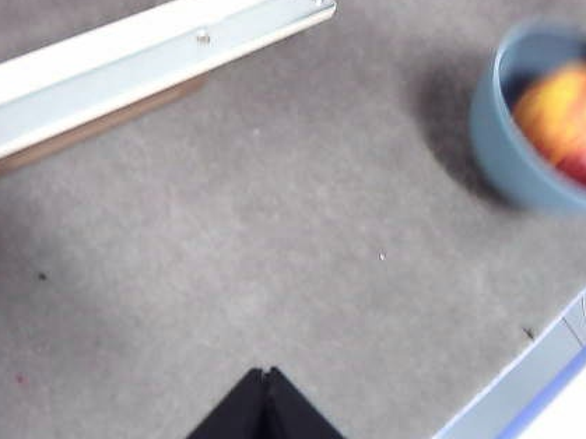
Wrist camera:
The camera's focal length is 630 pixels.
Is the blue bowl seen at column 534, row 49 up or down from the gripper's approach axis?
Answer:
In the gripper's frame, pointing straight at the blue bowl seen at column 534, row 49 requires the gripper to move up.
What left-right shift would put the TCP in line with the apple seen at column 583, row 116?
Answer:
Roughly 17.9 cm right for the apple seen at column 583, row 116.
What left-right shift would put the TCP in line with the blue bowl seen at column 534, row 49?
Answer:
Roughly 16.5 cm right for the blue bowl seen at column 534, row 49.
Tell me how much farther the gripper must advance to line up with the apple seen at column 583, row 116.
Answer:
Roughly 26.0 cm ahead of the tips.
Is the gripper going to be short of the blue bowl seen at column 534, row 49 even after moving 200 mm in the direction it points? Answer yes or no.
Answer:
Yes.
